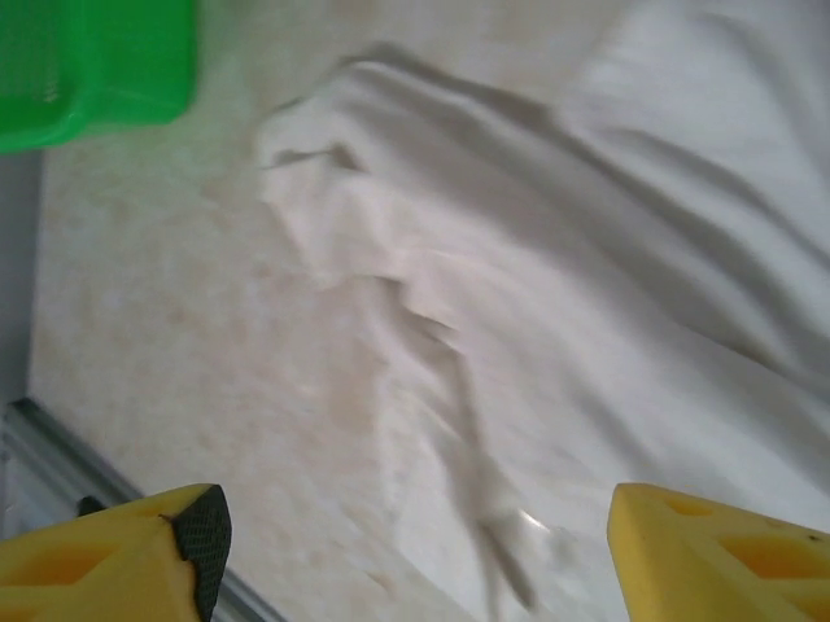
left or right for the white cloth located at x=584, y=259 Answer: Right
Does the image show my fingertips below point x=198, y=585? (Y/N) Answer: N
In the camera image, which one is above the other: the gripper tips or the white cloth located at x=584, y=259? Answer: The white cloth located at x=584, y=259
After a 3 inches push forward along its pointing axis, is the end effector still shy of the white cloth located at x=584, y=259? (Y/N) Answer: Y
